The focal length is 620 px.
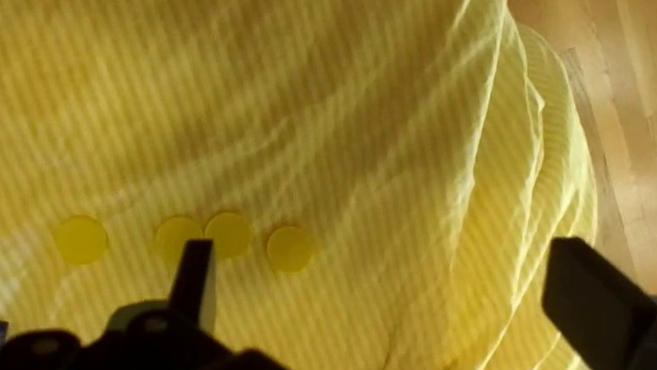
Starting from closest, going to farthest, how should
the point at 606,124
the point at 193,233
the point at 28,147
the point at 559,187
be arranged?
the point at 28,147 → the point at 193,233 → the point at 559,187 → the point at 606,124

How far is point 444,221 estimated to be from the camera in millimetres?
404

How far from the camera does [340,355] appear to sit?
457 millimetres

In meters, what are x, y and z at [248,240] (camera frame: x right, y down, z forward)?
(-0.055, 0.038, 0.417)

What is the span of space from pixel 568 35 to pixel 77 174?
1.216 metres

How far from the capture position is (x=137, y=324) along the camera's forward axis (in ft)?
0.367

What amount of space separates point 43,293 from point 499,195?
310mm

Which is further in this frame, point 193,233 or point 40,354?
point 193,233

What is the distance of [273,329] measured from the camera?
1.445 ft

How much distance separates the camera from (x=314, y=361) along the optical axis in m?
0.454

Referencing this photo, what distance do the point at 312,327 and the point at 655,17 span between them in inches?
50.18

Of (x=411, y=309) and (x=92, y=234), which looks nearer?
(x=92, y=234)

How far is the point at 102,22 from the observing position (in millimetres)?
374

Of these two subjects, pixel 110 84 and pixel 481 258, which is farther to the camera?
pixel 481 258

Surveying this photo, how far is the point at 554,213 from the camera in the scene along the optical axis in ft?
1.494

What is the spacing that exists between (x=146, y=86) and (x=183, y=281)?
280 mm

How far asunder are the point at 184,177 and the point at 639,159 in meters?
1.329

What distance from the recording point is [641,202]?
1497mm

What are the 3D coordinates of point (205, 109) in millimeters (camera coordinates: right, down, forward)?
(-80, -49, 395)

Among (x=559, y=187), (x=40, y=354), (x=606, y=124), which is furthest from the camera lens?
(x=606, y=124)

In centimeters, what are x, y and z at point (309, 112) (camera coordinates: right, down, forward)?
(-1.3, -4.8, 40.6)

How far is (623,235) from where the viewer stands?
150.8 cm

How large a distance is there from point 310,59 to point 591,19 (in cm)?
114.0
